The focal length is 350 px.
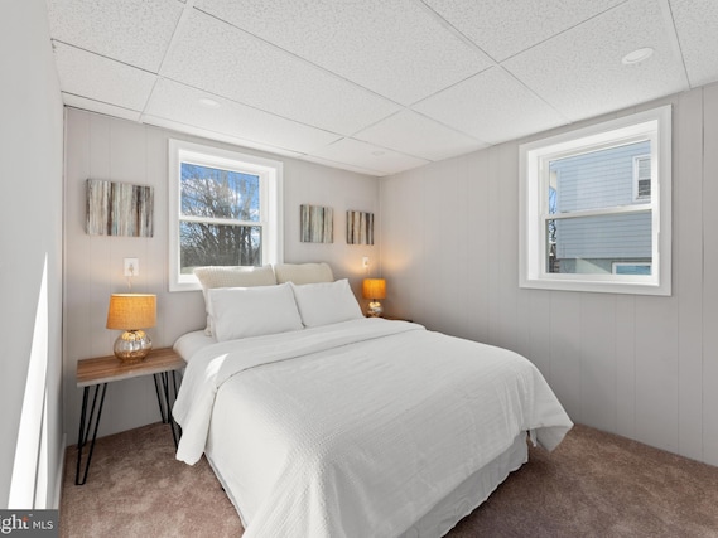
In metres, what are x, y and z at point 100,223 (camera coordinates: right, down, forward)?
(-1.84, -0.33, 2.59)

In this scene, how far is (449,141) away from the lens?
3045 mm

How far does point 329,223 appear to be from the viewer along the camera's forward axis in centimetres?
385

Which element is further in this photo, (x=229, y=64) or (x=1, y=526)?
(x=229, y=64)

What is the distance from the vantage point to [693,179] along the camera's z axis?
6.92 ft

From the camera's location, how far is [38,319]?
133cm

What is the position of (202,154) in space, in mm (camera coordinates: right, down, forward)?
(-1346, -995, 3089)

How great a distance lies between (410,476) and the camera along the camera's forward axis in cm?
137

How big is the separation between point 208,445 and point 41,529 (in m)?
1.07

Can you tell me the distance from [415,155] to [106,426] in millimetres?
3411

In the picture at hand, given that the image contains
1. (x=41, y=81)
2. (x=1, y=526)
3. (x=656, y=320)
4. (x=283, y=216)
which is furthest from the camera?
(x=283, y=216)

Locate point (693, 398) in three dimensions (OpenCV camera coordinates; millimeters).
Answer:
(2138, 829, 2127)

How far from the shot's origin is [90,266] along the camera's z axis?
2581mm

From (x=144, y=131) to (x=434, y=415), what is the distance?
9.60 feet

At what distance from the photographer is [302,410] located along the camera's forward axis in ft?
4.76

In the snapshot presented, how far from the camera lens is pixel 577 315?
265 cm

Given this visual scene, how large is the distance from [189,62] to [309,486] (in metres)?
2.11

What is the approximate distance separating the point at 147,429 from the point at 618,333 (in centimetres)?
359

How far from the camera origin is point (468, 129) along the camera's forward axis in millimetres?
2755

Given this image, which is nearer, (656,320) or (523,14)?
(523,14)

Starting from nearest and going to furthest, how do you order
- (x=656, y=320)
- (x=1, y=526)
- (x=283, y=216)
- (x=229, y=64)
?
(x=1, y=526), (x=229, y=64), (x=656, y=320), (x=283, y=216)

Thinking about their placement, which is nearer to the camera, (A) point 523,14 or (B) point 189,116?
(A) point 523,14

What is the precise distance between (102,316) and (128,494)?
4.13 feet
